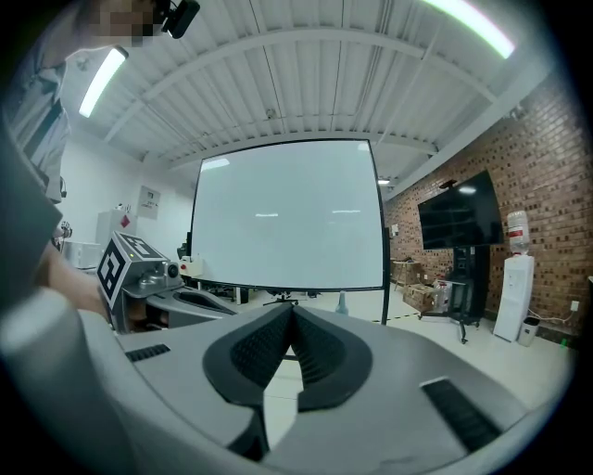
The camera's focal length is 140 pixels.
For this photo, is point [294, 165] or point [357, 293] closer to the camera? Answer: point [294, 165]
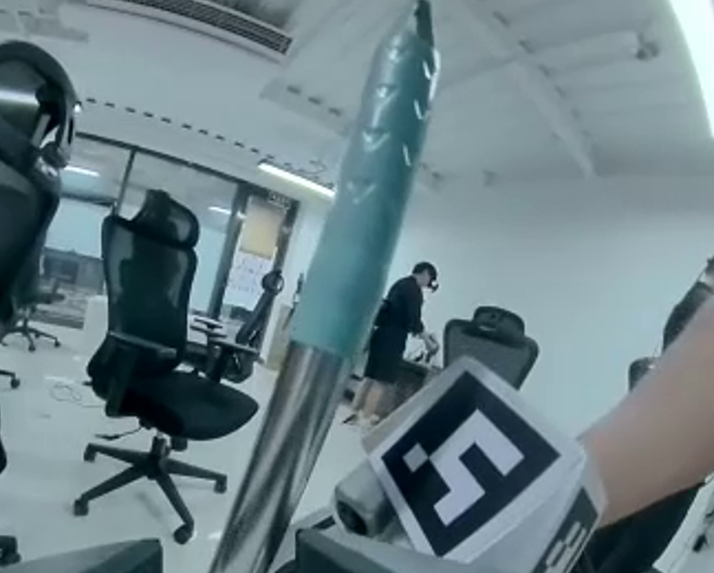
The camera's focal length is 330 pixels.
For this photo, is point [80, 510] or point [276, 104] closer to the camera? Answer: point [80, 510]
